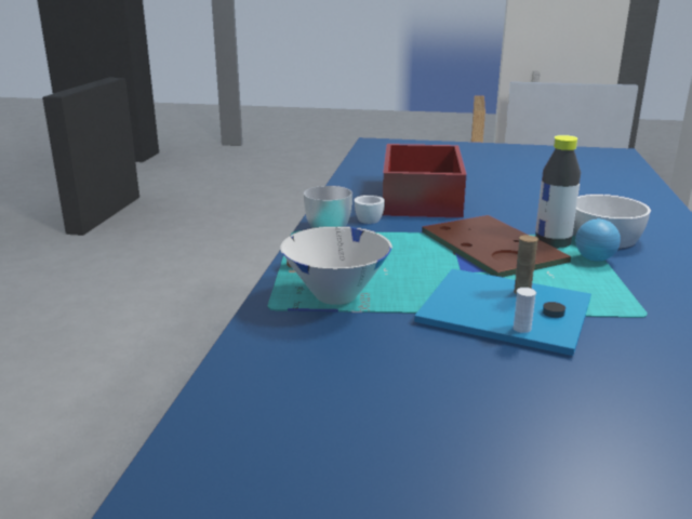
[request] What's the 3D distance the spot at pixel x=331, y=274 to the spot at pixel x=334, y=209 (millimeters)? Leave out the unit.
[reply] 265
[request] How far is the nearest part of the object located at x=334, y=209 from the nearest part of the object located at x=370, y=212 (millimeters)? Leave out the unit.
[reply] 15
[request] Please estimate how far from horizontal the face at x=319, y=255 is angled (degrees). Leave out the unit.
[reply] 57
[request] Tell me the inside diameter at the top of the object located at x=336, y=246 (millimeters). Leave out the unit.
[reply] 126
